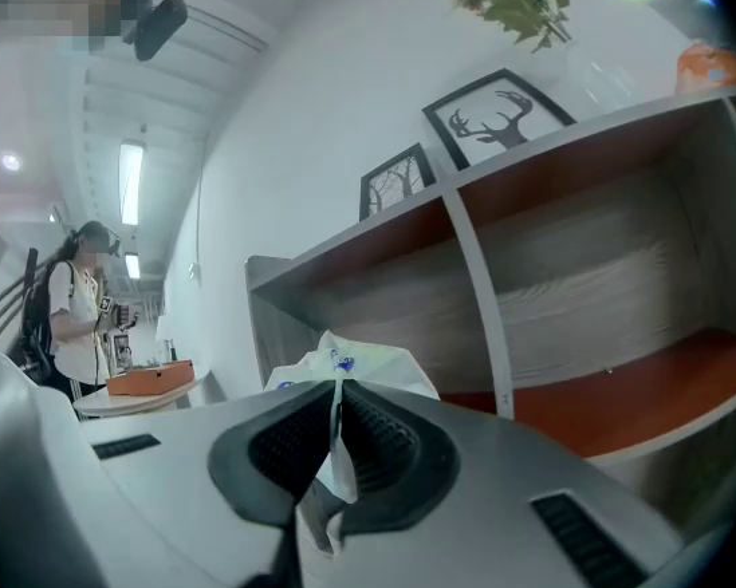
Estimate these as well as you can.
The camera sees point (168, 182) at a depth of 55.2 inches.
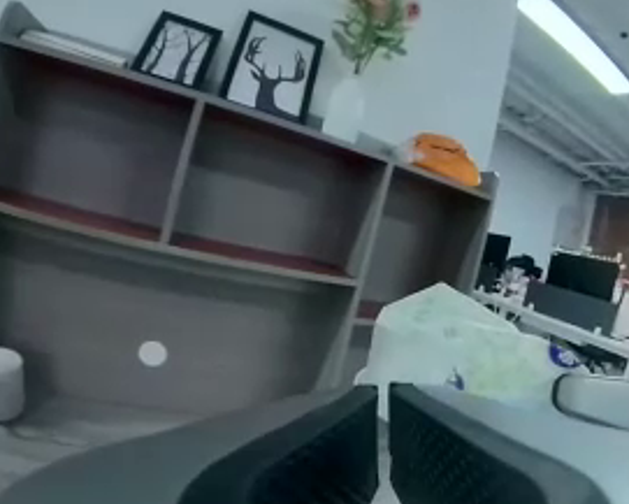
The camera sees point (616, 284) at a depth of 74.9 inches.
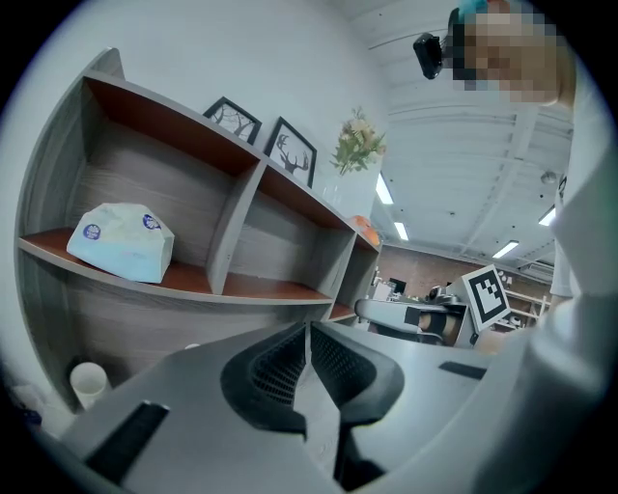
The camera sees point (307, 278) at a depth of 19.1 inches.
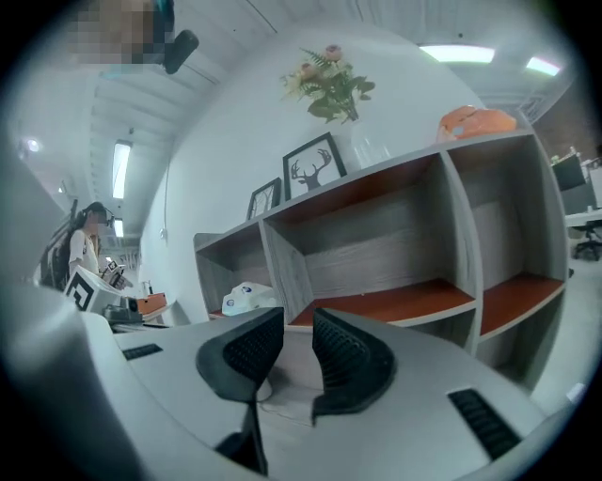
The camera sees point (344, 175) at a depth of 10.7 inches.
